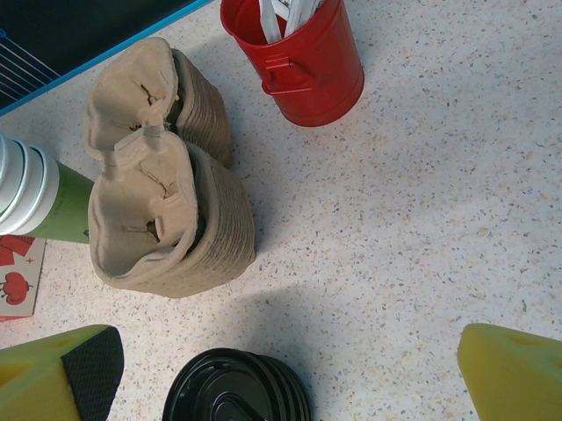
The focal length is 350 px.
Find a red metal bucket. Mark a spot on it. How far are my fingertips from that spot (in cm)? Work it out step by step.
Where the fingertips would meet: at (287, 341), depth ≈ 9.3 cm
Red metal bucket: at (311, 70), depth ≈ 26.6 cm
Forward = object depth - fingertip depth = 26.6 - 9.3 = 17.3 cm
Right of the fingertips ≈ 2.1 cm
Down from the fingertips ≈ -14.6 cm
Distance = √(forward² + right² + down²) = √(17.3² + 2.1² + (-14.6)²) = 22.7 cm
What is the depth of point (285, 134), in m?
0.351
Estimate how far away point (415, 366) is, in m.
0.245
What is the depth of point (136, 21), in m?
0.517
